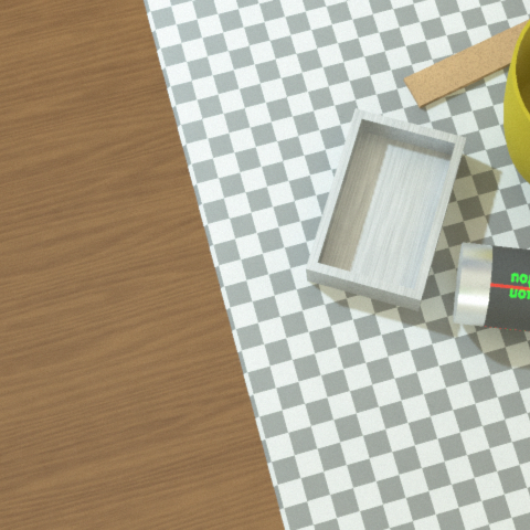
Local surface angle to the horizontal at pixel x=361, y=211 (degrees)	0 degrees
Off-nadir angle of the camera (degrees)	18 degrees
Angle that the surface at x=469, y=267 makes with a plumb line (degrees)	84 degrees
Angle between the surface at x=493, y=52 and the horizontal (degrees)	0 degrees
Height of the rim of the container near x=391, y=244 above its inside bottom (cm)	1.7 centimetres
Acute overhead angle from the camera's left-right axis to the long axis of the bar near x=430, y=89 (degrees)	26 degrees
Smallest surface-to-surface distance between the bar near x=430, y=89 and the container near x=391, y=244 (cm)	1.9 centimetres
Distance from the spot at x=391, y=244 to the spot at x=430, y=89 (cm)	9.4 centimetres
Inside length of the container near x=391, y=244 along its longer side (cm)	8.4 centimetres
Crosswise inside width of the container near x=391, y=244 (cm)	5.2 centimetres
